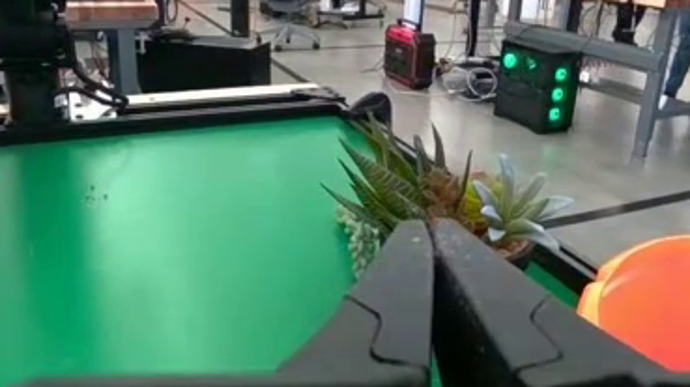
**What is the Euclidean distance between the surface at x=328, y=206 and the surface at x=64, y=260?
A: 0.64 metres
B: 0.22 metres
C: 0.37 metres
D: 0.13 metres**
B: 0.22 metres

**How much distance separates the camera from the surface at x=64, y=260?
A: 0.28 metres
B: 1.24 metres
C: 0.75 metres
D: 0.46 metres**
D: 0.46 metres

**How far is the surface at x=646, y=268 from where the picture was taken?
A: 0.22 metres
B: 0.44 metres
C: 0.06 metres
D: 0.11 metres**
A: 0.22 metres

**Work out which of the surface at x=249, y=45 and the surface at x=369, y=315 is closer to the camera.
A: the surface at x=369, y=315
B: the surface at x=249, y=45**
A: the surface at x=369, y=315

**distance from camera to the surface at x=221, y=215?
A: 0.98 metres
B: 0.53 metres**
B: 0.53 metres

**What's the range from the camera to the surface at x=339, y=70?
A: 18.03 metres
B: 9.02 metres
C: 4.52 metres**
C: 4.52 metres

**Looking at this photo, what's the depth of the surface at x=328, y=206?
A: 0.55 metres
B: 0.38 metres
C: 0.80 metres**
A: 0.55 metres

